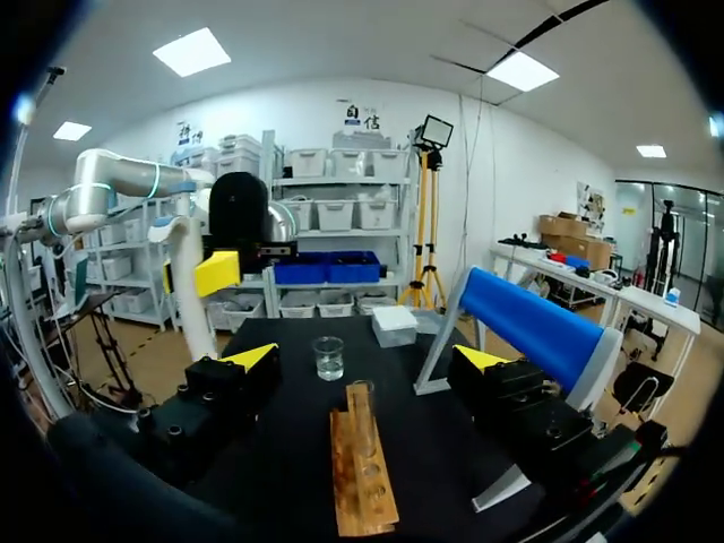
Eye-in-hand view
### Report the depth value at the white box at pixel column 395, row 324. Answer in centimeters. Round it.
61 cm

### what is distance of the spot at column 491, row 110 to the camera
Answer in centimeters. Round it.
229 cm

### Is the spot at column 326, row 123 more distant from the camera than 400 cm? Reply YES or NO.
NO

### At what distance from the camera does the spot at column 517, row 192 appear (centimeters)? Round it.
257 cm

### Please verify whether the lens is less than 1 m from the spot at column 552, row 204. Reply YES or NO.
NO

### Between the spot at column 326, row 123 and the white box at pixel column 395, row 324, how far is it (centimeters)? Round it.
224 cm

